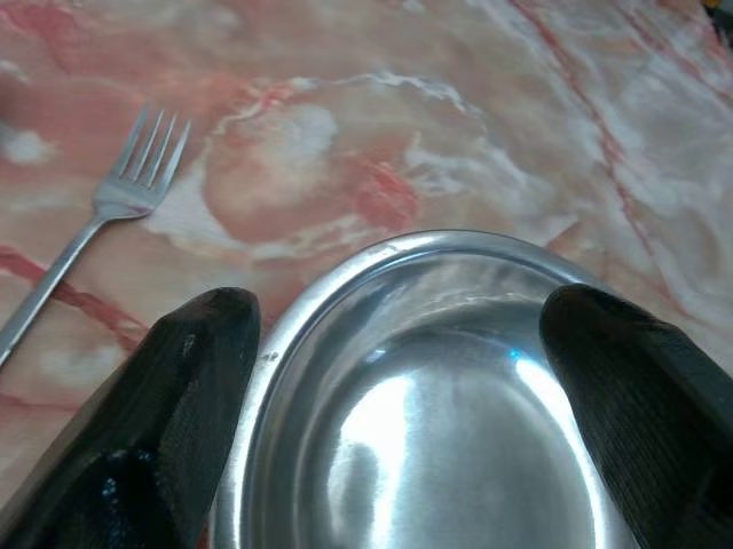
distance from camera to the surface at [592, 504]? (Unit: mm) Approximately 170 millimeters
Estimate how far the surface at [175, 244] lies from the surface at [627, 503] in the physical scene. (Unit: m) Approximately 0.167 meters
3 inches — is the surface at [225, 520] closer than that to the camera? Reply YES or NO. NO
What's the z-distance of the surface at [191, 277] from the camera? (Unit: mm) Approximately 177 millimeters
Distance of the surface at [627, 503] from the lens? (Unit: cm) Approximately 7.2 centimeters
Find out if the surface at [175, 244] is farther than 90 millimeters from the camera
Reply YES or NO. YES
